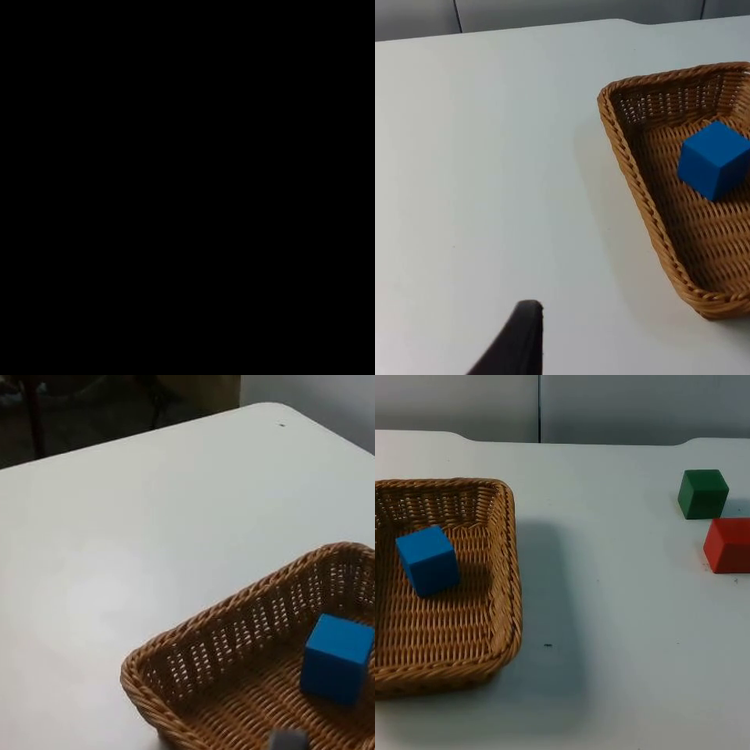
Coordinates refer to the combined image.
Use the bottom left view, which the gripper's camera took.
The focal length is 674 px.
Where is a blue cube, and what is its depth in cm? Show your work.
Position in the image: (338, 657)
Endpoints: (325, 698), (347, 619)
Apparent size = √((347 − 325)² + (698 − 619)²) = 82 px
Physical size ≈ 7.1 cm
Depth = focal length × physical size / apparent size = 674 × 7.1 / 82 = 58.4 cm
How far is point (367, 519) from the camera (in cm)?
85.0
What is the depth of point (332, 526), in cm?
83.1
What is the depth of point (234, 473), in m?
0.91
